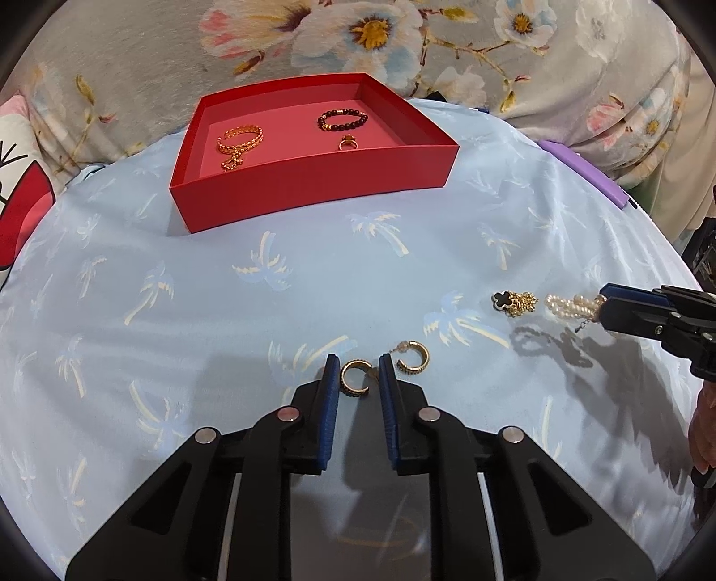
closer to viewer the red tray @ (313, 188) vs the pale blue bedsheet @ (269, 277): pale blue bedsheet
lens-to-point (462, 358) distance (cm): 14
depth at point (221, 229) (cm): 19
the pale blue bedsheet @ (269, 277) to the red tray @ (313, 188) straight line (cm): 8
point (581, 175) distance from lens (cm): 41
